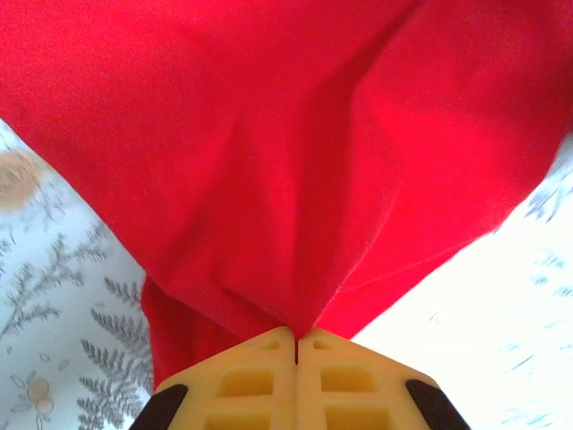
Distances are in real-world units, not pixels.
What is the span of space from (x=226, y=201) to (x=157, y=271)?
0.06 metres

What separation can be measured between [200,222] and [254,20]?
0.417ft

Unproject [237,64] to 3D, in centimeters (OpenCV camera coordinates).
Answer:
(-3.2, -9.2, 21.2)

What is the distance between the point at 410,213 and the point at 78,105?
210mm

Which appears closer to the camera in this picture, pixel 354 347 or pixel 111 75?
pixel 354 347

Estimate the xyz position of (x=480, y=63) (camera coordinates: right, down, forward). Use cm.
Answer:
(11.6, -9.3, 21.0)

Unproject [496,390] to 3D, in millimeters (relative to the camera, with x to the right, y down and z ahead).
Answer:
(116, 98, 193)

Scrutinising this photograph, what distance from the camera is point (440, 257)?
0.666 feet

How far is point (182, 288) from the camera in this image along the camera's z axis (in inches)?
7.51

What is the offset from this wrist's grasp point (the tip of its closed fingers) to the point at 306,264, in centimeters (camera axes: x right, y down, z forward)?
(0.7, -0.8, 9.5)

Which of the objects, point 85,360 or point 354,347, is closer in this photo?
point 354,347

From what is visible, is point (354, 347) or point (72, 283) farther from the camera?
point (72, 283)

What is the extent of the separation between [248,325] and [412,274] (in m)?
0.10

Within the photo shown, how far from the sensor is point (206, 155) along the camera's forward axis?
0.21 meters

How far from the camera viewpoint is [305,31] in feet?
0.69

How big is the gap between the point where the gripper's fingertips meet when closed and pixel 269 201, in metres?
0.11

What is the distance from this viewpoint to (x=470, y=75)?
8.24 inches

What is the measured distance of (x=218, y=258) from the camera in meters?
0.19

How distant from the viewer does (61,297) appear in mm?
207

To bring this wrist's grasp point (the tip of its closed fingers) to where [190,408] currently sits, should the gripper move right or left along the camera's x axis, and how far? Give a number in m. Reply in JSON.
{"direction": "left", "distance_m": 0.018}

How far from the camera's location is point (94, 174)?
0.679 feet

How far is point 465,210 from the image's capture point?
201mm

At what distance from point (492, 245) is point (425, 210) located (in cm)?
4.7

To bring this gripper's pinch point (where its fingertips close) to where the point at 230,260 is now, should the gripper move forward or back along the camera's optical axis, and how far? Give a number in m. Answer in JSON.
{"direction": "forward", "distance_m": 0.099}

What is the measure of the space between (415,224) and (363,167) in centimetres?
4.5
